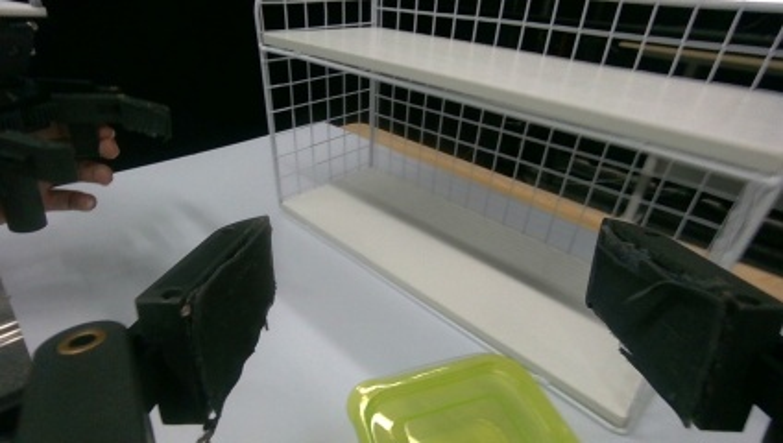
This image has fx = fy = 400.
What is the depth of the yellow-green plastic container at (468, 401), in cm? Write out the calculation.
Real span ≈ 11.5 cm
Edges: (349, 398), (547, 398)
Span in pixels = 547 − 349 = 198 px
Depth = focal length × real span ÷ span in pixels = 400 × 11.5 ÷ 198 = 23.2 cm
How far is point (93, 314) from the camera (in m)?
0.34
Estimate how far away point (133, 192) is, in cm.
51.3
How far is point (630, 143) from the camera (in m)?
0.21
